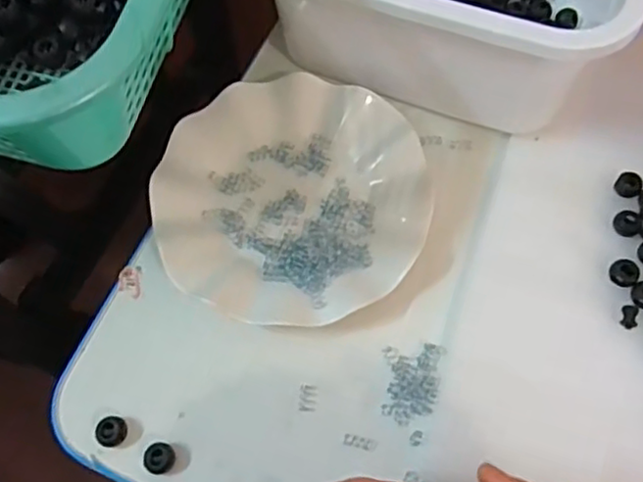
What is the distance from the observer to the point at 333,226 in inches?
17.27

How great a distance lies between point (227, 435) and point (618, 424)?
9.25 inches

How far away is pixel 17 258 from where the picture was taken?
0.559 m

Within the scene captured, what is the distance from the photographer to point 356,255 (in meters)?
0.426

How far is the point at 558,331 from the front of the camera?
1.346 feet

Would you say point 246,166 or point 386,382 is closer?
point 386,382

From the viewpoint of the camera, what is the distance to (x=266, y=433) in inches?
15.36

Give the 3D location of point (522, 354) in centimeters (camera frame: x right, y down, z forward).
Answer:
(12.7, 7.1, 40.7)

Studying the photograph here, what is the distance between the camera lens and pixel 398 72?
44.8cm

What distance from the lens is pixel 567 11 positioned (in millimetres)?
497

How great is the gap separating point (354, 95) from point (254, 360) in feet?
0.664

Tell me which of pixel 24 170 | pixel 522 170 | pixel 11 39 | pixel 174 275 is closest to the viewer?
pixel 11 39

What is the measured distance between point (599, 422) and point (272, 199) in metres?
0.252

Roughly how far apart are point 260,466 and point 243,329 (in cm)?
8.4

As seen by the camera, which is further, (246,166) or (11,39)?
(246,166)

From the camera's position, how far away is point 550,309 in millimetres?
417

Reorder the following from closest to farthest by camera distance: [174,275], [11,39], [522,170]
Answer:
[11,39]
[174,275]
[522,170]

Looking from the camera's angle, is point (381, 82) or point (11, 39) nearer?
point (11, 39)

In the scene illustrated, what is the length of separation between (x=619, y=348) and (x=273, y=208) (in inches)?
9.48

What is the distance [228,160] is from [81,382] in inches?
6.99

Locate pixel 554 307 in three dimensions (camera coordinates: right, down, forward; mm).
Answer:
(151, 43, 418)

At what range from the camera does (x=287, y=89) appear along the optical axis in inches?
18.51

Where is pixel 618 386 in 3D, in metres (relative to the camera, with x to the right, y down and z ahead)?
(0.181, 0.089, 0.393)
